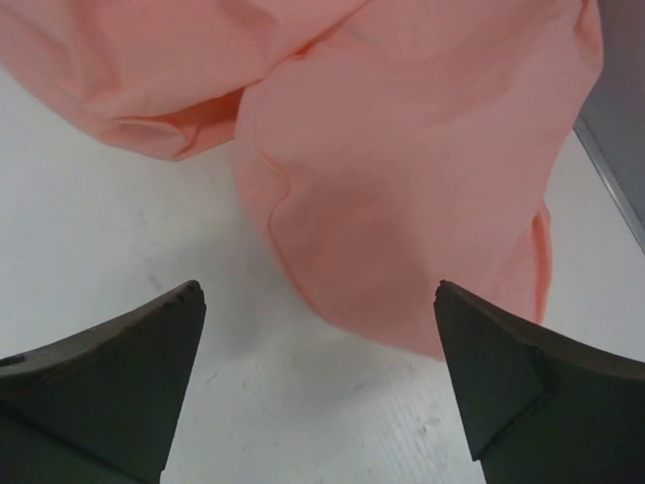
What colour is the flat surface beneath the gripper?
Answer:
White or off-white
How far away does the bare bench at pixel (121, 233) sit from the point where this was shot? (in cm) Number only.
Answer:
24.5
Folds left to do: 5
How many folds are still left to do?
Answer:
There are 5 folds left to do.
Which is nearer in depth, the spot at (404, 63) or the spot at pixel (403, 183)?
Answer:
spot at pixel (403, 183)
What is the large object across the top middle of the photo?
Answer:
It is a loosely crumpled piece of salmon-pink cloth.
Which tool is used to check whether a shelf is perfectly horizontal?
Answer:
A spirit level is used to check that a shelf is horizontal.
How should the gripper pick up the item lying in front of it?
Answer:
Pinch a raised fold or edge of the fabric and lift it slowly so that it doesn't snag or slip.
